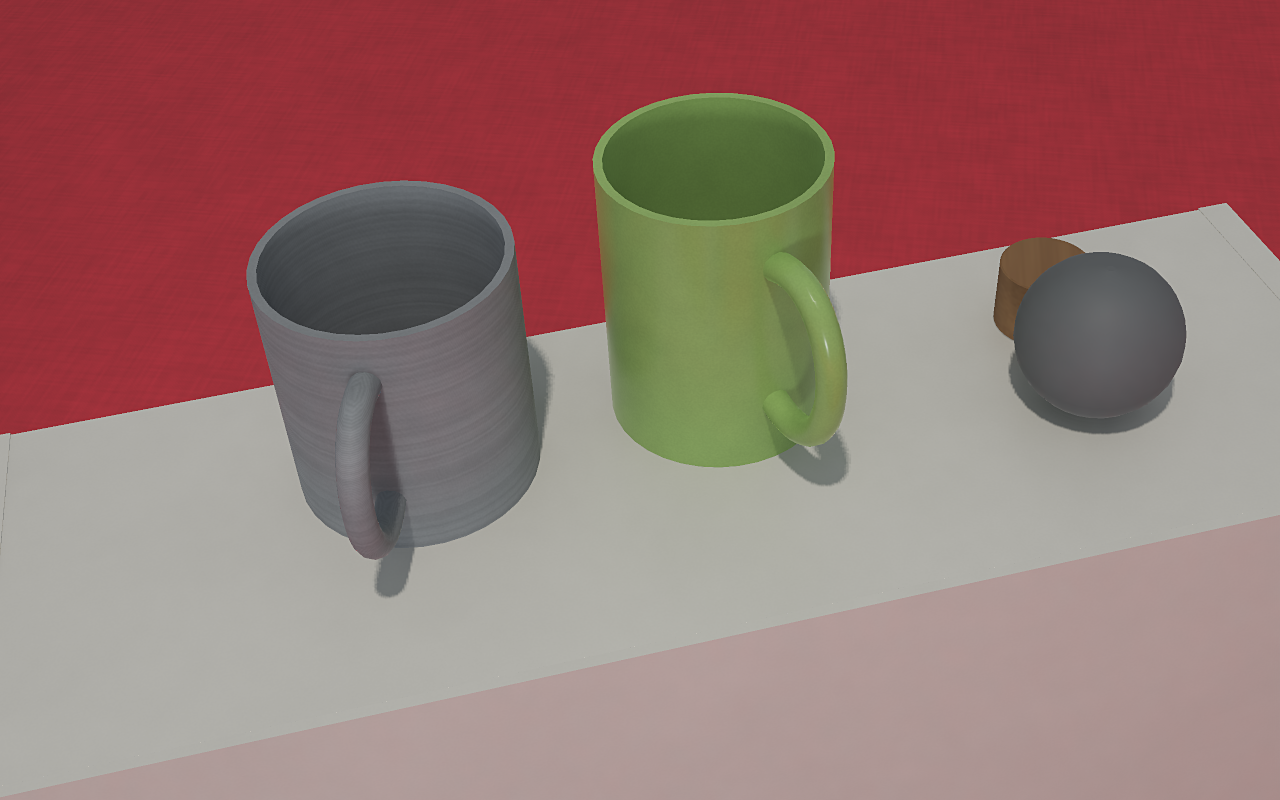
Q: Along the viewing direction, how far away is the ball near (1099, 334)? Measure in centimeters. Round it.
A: 52
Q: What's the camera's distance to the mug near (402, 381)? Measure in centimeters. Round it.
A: 48
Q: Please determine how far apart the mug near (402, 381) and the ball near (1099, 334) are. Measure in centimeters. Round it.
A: 22
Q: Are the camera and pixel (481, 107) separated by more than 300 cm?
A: nope
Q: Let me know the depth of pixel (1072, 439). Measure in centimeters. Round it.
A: 55
